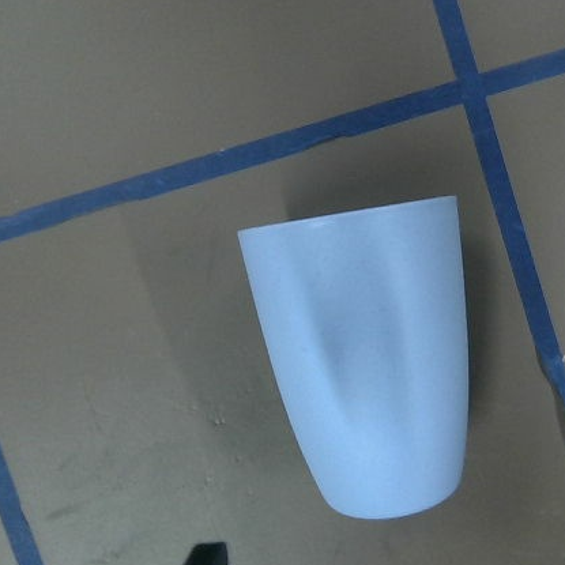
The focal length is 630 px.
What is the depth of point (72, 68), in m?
0.260
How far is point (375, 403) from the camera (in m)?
0.205
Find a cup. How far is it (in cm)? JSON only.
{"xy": [360, 289], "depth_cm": 19.7}
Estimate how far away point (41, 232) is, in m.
0.262
